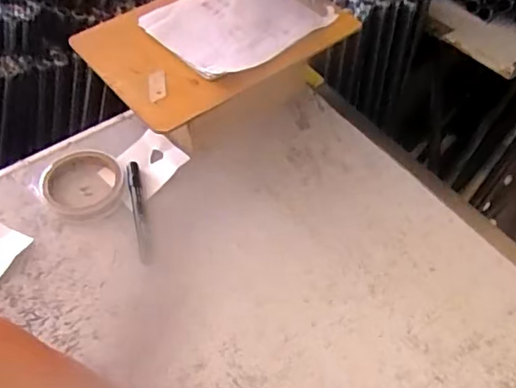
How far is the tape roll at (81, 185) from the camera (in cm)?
59.8
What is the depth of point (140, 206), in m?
0.584
